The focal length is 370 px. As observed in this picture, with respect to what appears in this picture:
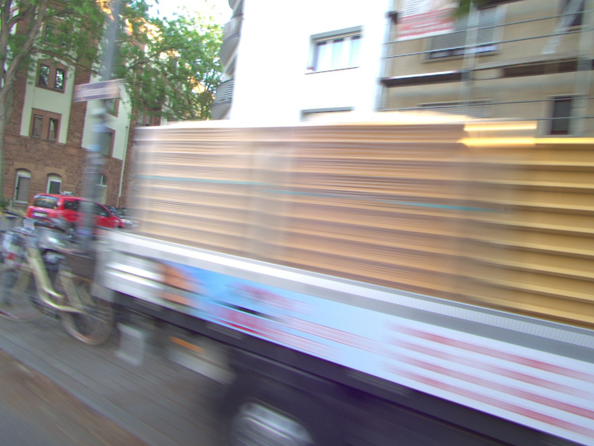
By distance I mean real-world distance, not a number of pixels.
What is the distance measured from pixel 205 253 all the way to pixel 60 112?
3425 centimetres

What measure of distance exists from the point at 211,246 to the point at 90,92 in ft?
10.2

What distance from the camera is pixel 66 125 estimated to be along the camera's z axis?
30.1 m

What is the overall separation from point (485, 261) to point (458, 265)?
0.37ft

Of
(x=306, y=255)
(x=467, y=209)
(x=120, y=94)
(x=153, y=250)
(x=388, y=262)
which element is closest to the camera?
(x=467, y=209)

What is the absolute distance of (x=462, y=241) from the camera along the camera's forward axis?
158 cm

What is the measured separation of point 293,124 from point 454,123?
2.79 feet

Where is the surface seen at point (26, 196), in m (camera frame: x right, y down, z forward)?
(-21.40, -1.99, 29.86)

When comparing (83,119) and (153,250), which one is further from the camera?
(83,119)

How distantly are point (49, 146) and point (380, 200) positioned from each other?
34711 mm

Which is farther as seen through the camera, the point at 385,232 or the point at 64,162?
the point at 64,162

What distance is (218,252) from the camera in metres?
2.39

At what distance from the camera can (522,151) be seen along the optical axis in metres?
1.40

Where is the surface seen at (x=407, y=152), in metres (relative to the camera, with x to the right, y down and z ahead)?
(0.52, -0.32, 1.70)

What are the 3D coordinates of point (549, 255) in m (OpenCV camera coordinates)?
(1.02, 0.13, 1.44)

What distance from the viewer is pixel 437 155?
1.62 metres

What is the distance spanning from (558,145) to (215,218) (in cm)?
186

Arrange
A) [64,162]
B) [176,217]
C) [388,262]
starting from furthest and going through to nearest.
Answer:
[64,162] → [176,217] → [388,262]

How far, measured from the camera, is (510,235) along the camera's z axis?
163 cm

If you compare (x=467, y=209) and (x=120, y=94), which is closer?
(x=467, y=209)

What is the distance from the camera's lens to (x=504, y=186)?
5.59ft

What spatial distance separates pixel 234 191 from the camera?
2358 mm

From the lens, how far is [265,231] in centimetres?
215
